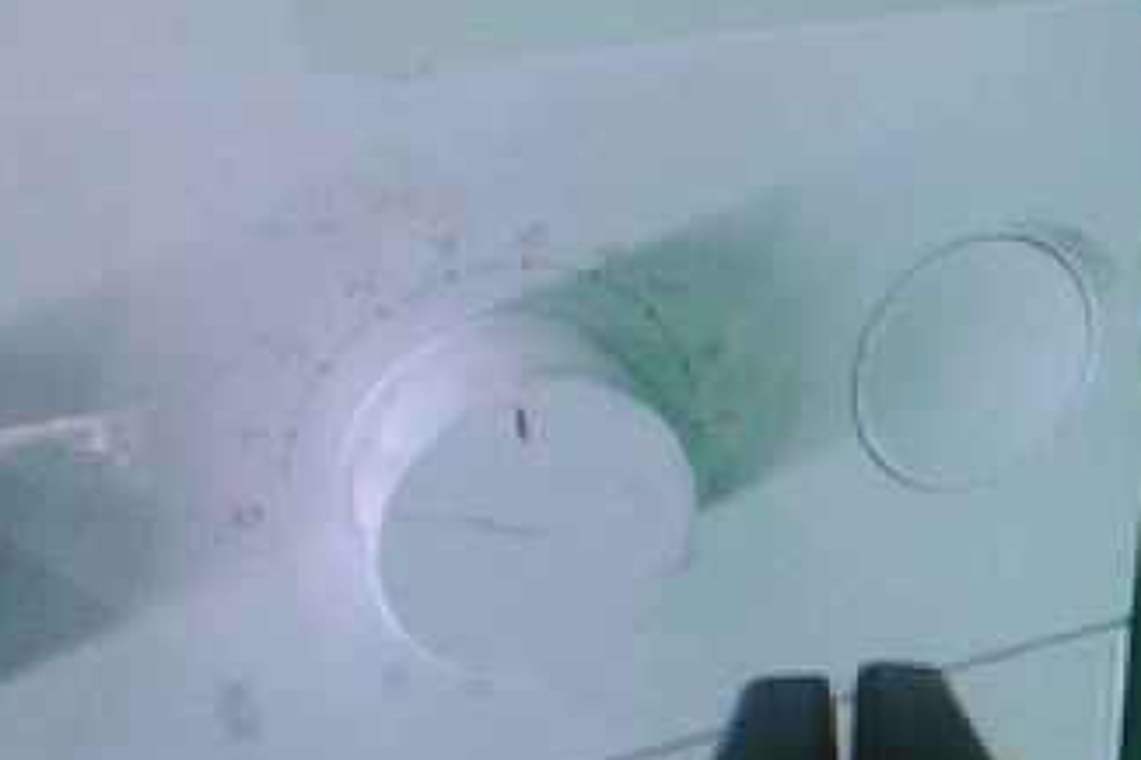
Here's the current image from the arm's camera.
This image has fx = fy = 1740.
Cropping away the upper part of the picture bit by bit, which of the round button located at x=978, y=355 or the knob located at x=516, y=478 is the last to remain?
the knob

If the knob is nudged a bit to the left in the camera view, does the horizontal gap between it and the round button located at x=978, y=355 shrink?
no

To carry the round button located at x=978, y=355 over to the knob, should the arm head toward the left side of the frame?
yes

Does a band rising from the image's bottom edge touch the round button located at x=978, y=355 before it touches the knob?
no

